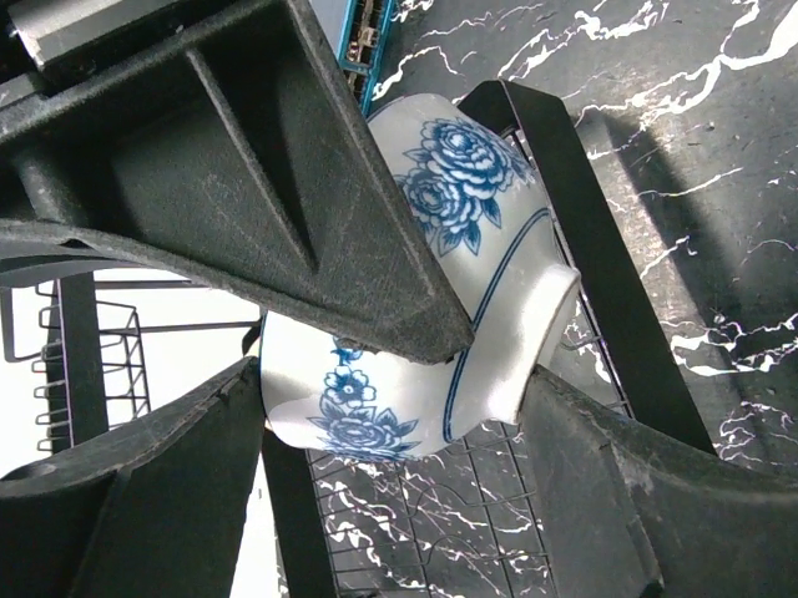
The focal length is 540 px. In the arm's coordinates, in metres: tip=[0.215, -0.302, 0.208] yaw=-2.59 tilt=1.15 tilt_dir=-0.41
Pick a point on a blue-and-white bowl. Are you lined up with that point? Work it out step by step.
Blue-and-white bowl: at (365, 405)
Spot straight below the gripper: (393, 368)
Gap right in the picture ≈ 0.012 m, after correcting for the viewing angle (in raw pixels, the point is left of the landing spot)
Gap up in the picture ≈ -0.006 m
Picture right, in the arm's axes = (cos(yaw), sin(yaw)) = (cos(-2.59), sin(-2.59)) = (-0.852, -0.524)
Picture up, in the arm's axes = (-sin(yaw), cos(yaw)) = (0.524, -0.852)
Move = gap right · picture right + gap up · picture up = 0.012 · (-0.852, -0.524) + (-0.006) · (0.524, -0.852) = (-0.013, -0.001) m
Goal = tip + move = (0.215, -0.302) + (-0.013, -0.001) = (0.202, -0.303) m
Length of the move = √((-0.013)² + (-0.001)²) = 0.013 m
Lined up (within 0.02 m)? 0.013 < 0.02, so yes
